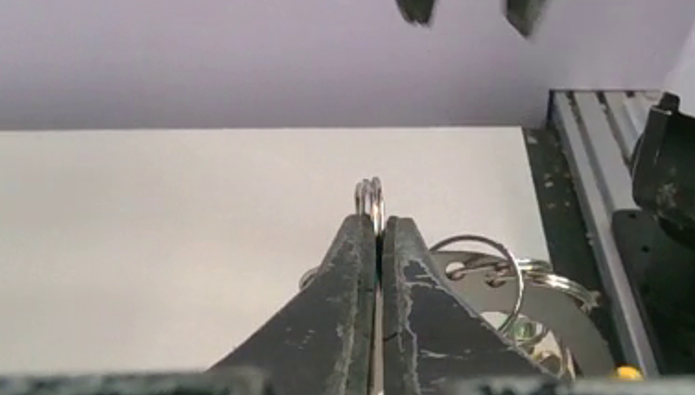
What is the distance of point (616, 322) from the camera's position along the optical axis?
0.511 m

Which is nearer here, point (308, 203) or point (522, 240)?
point (522, 240)

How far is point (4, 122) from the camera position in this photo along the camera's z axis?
0.838 metres

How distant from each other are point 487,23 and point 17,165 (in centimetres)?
44.6

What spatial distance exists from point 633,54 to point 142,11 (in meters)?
0.473

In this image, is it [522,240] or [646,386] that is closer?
[646,386]

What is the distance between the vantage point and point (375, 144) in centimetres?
71.3

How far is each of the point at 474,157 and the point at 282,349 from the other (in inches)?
24.22

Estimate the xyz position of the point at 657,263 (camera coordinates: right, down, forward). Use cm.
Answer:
(19.3, 4.1, 48.7)

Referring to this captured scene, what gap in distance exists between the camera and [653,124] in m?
0.432

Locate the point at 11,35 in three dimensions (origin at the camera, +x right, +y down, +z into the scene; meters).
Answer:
(-0.326, -0.158, 0.783)

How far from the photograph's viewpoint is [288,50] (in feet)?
2.530

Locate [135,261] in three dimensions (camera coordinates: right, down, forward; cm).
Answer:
(-15.4, 4.6, 59.3)

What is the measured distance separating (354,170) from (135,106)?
269mm

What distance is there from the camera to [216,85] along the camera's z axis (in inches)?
31.37

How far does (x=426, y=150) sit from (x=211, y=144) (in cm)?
19.6

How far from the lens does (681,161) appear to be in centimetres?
42.2

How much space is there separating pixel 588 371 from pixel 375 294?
0.406 m

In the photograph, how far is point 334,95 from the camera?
2.602 ft

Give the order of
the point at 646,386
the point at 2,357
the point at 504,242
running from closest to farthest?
1. the point at 646,386
2. the point at 2,357
3. the point at 504,242

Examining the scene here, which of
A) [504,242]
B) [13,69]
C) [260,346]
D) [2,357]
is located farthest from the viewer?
[13,69]

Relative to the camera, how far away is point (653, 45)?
0.740 meters

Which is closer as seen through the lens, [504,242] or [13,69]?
[504,242]
